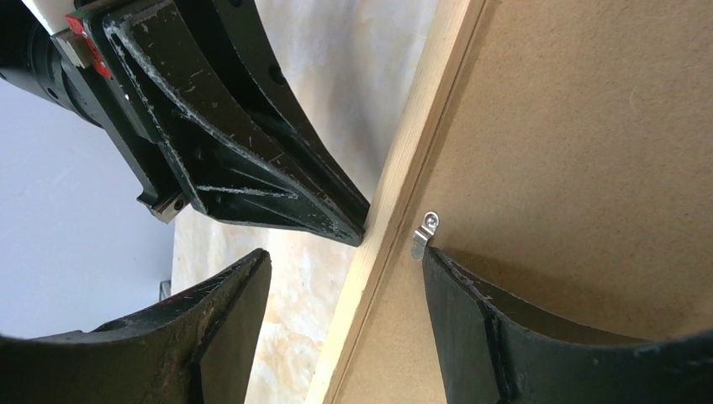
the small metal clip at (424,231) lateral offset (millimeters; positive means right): +33
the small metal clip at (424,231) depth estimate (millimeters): 154
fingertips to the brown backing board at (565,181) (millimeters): 83
